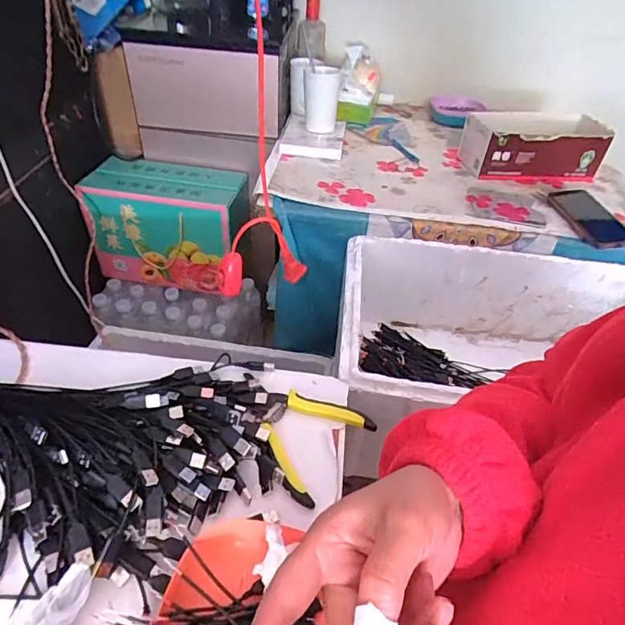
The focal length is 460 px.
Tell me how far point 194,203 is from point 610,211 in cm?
79.5

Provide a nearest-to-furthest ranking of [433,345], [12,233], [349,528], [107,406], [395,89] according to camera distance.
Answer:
[349,528]
[107,406]
[12,233]
[433,345]
[395,89]

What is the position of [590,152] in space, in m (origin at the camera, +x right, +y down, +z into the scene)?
(0.542, -0.312, 0.900)

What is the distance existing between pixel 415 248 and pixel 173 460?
1.790 ft

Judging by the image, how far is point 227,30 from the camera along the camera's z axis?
99.7 cm

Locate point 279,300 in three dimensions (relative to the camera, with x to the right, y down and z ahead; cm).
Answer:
(-6.8, -2.4, 96.3)

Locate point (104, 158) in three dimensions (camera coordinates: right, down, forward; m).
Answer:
(-0.435, -0.321, 0.964)

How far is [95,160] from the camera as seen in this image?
3.122 feet

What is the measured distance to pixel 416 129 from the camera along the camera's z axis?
109.5 cm

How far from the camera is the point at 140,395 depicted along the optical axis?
45.8 cm

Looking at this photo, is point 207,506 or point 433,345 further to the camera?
point 433,345

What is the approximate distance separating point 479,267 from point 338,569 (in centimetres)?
66.1

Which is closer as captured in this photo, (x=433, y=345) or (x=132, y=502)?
(x=132, y=502)

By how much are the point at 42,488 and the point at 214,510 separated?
0.480 feet

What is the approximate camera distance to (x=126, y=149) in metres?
1.091

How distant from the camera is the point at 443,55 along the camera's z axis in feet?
3.266

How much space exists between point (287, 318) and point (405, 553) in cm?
78.7

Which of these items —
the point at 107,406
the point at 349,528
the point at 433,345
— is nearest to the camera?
the point at 349,528

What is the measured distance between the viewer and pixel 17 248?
79.9 cm

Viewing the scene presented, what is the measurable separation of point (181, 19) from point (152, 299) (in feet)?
1.986

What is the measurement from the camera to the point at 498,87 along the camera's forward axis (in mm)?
1141

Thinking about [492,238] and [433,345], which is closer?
[492,238]

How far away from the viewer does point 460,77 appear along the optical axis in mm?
1092
